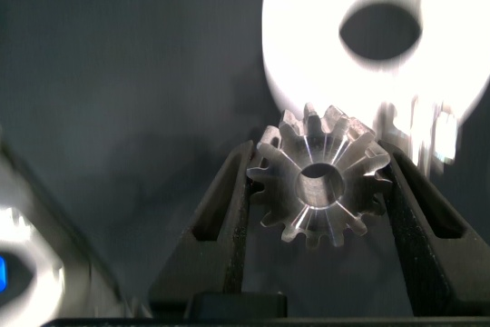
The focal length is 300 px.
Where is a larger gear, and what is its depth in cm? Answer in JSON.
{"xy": [322, 159], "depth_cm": 9.6}
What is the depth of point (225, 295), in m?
0.061
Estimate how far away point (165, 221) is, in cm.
21.6
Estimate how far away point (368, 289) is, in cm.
21.2
